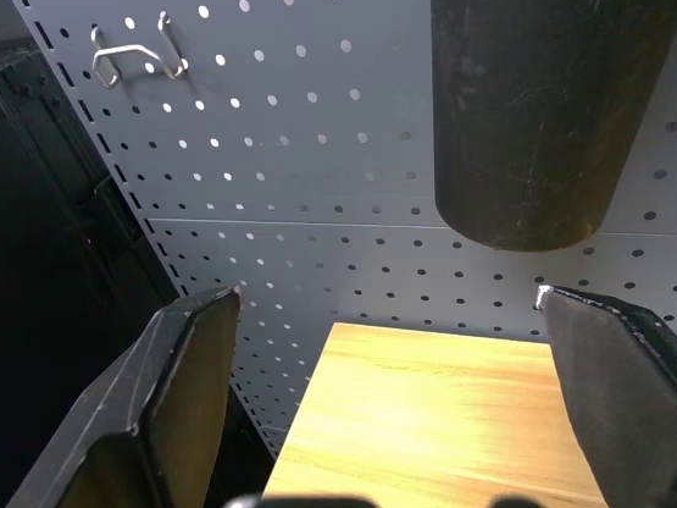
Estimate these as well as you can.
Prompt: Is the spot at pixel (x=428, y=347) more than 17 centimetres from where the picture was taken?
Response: yes

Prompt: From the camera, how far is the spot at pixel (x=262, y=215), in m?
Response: 0.339 metres

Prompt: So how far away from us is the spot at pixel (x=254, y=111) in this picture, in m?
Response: 0.282 metres

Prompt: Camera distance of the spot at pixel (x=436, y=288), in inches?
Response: 12.9 inches

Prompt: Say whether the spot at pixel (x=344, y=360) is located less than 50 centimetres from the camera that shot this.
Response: yes

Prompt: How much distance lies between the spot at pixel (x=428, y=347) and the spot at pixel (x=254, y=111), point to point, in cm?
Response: 19.8 centimetres

